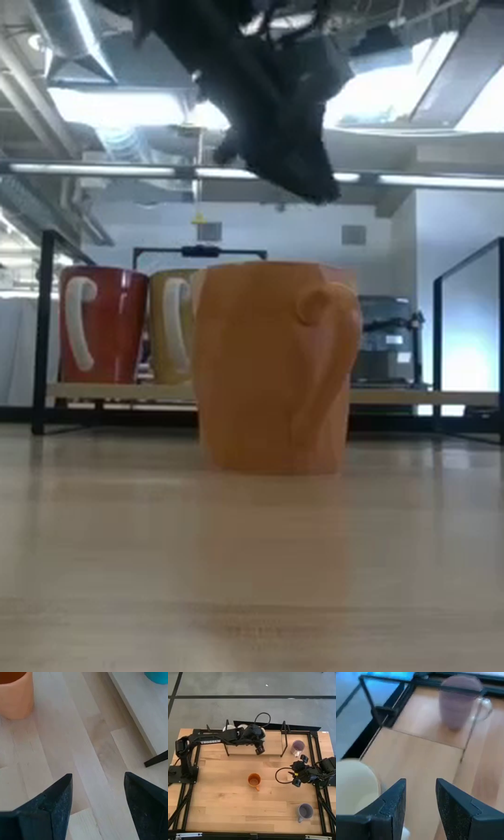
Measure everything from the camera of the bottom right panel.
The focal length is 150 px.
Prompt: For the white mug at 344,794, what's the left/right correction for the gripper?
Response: Left by 8.2 cm.

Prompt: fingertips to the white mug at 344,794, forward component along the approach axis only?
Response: 5.2 cm.

